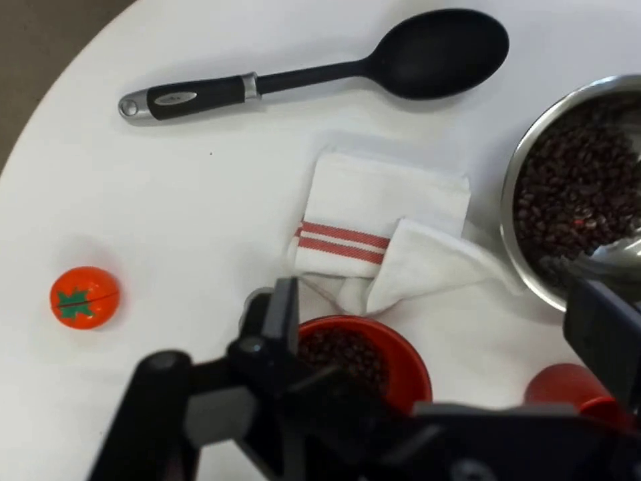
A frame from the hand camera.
Q: Can you tell how far the spot at (593,441) is from the camera? (in mm)
A: Around 88mm.
Q: Estimate the distance between the camera and the spot at (372,64). (in mm)
A: Around 423mm.
Q: How far from the camera would you say the spot at (48,62) is? (in mm)
A: Around 1221mm.
Q: Say the depth of the spot at (579,378). (in mm)
A: Around 435mm.
